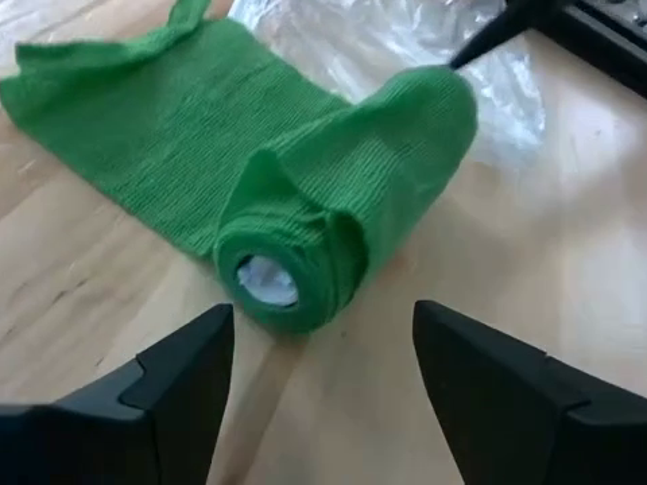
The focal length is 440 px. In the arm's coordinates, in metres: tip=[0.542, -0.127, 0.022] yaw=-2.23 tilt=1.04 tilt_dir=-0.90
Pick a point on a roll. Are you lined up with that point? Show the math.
Roll: at (351, 214)
Going straight down, the gripper lands at: (319, 321)
Offset right in the picture ≈ -0.001 m
Offset up in the picture ≈ 0.017 m
Picture right, in the arm's axes = (cos(yaw), sin(yaw)) = (cos(-2.23), sin(-2.23)) = (-0.612, -0.790)
Picture up, in the arm's axes = (-sin(yaw), cos(yaw)) = (0.790, -0.612)
Move = offset right × picture right + offset up × picture up = -0.001 × (-0.612, -0.790) + 0.017 × (0.790, -0.612) = (0.014, -0.010) m
Target = tip + move = (0.542, -0.127) + (0.014, -0.010) = (0.556, -0.137) m
Length of the move = √(0.014² + (-0.010)²) = 0.017 m
Lined up (within 0.02 m)? 0.017 < 0.02, so yes
